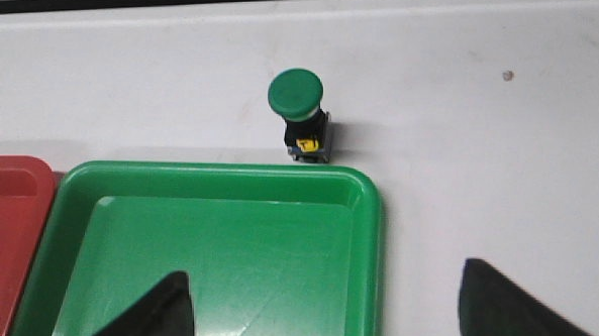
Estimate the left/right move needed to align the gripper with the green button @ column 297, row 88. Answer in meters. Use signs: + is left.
0.020
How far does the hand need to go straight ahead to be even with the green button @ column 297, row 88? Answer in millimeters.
234
